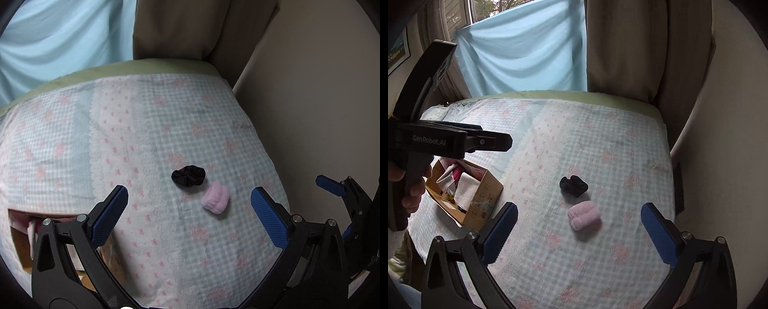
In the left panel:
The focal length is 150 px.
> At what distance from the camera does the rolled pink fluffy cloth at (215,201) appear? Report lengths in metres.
0.303 m
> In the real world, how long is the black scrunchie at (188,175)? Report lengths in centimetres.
8.1 cm
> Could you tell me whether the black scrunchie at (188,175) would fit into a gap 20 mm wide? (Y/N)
N
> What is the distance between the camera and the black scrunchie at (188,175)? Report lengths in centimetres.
32.6 cm
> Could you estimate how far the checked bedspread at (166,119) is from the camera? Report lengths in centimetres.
42.9 cm
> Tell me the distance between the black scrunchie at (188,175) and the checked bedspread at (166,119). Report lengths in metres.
0.192 m
